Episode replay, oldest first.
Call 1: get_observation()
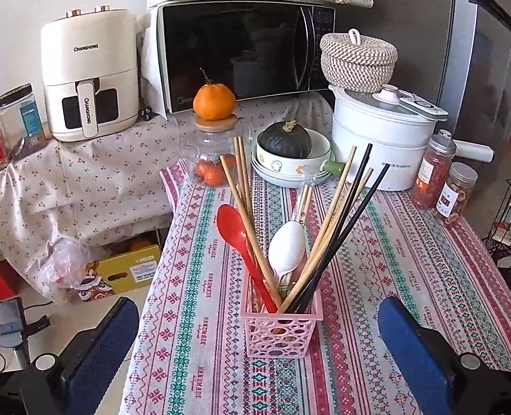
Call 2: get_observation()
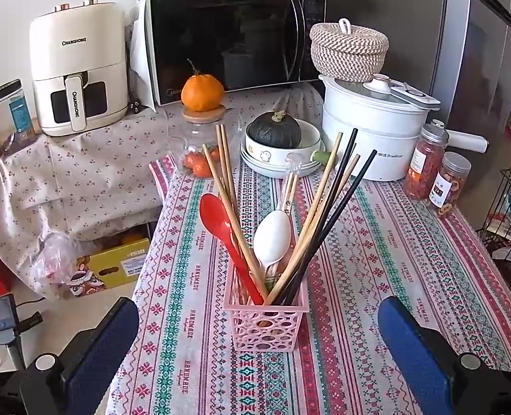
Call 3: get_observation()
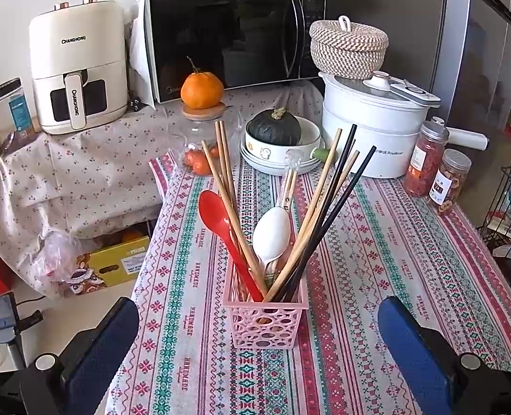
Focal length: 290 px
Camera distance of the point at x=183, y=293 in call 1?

0.388 metres

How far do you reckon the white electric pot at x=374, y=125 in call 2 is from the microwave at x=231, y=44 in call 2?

0.363 metres

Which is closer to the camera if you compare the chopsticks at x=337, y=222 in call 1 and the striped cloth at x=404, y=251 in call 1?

the chopsticks

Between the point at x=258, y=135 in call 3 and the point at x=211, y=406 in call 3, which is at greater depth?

the point at x=258, y=135 in call 3

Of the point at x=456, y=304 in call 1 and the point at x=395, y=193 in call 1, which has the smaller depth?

the point at x=456, y=304 in call 1

